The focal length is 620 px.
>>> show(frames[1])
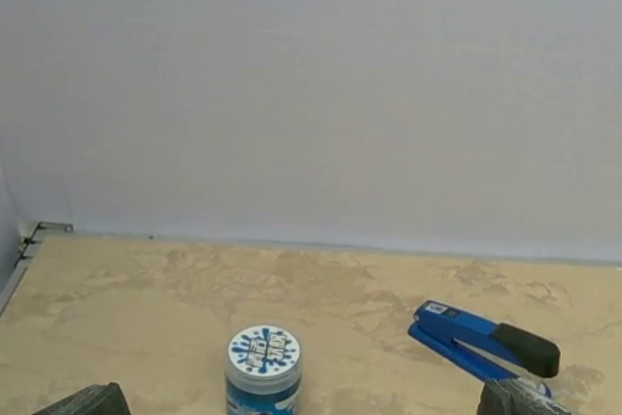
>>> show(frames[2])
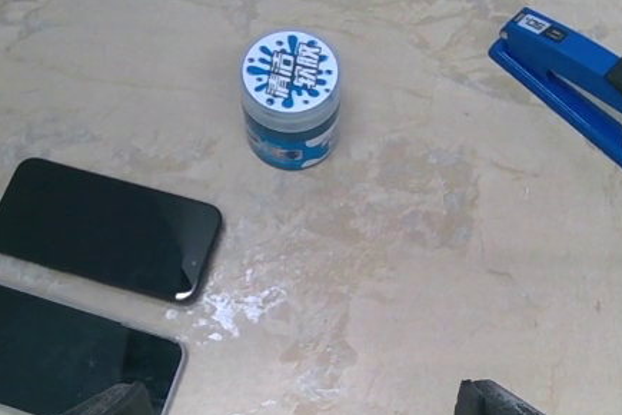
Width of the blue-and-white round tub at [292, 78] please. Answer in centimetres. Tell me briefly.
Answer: 5.9 centimeters or so.
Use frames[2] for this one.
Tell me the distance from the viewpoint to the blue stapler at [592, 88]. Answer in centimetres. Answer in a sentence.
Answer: It's roughly 42.0 centimeters from the lens.
